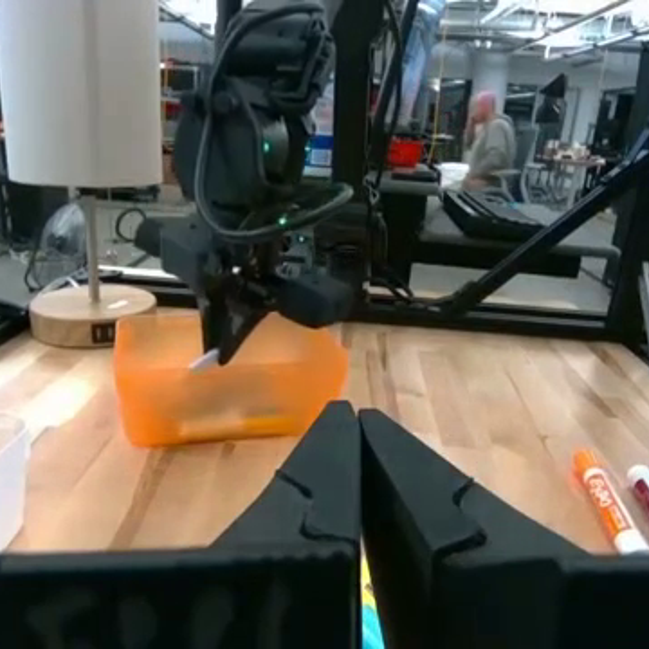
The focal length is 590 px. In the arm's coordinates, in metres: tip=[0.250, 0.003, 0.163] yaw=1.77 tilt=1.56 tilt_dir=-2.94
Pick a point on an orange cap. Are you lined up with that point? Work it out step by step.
Orange cap: at (586, 462)
Where the gripper would land if lowered vertically: below the image
Gap right in the image ≈ 0.186 m
Gap up in the image ≈ 0.242 m
Image right, in the arm's axes = (cos(yaw), sin(yaw)) = (cos(1.77), sin(1.77)) = (-0.198, 0.980)
Image up, in the arm's axes = (-sin(yaw), cos(yaw)) = (-0.980, -0.198)
Move = gap right * image right + gap up * image up = 0.186 * (-0.198, 0.980) + 0.242 * (-0.980, -0.198) = (-0.274, 0.134) m
New position = tip + move = (0.250, 0.003) + (-0.274, 0.134) = (-0.024, 0.137) m
Length of the move = sqrt((-0.274)^2 + 0.134^2) = 0.305 m
Lined up (within 0.02 m)? 0.305 >= 0.02, so no
